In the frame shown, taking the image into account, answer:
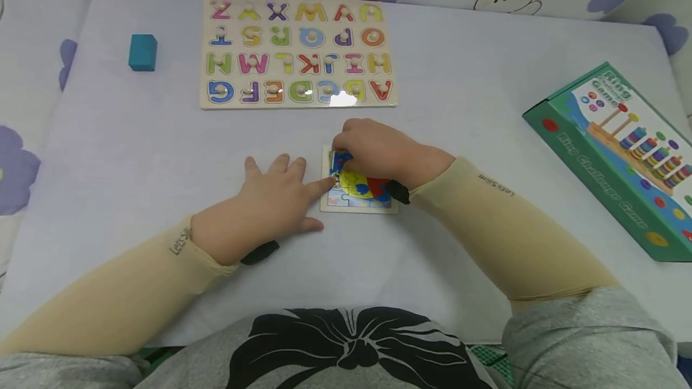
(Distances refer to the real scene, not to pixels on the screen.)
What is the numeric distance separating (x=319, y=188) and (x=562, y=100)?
1.274 feet

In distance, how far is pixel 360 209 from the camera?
0.397 meters

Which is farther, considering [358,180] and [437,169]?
[358,180]

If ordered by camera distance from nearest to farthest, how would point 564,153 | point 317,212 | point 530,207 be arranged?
point 530,207 → point 317,212 → point 564,153

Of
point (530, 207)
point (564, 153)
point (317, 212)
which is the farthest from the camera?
point (564, 153)

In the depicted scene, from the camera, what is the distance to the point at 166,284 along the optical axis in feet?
0.822

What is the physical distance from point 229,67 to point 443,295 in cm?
48.5

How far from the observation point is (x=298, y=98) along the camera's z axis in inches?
16.85

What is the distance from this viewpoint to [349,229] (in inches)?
15.33

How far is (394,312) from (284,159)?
245mm

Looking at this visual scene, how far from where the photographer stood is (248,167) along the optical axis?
35.1 centimetres

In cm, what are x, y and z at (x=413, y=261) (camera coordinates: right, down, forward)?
(10.0, 10.3, 38.6)

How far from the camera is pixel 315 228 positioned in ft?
1.177

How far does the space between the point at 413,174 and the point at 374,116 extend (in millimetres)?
189

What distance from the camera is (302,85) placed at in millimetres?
432

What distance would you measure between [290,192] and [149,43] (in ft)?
1.172

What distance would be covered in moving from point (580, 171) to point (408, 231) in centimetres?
29.0

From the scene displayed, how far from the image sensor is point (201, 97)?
0.422m

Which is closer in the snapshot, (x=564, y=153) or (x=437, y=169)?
(x=437, y=169)

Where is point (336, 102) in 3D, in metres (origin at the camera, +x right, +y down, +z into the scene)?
(-0.006, -0.155, 0.433)

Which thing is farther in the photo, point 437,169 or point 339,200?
point 339,200

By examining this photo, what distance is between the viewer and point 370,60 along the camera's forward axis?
458mm

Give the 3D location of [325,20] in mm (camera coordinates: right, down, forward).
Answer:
(-24, -321, 471)
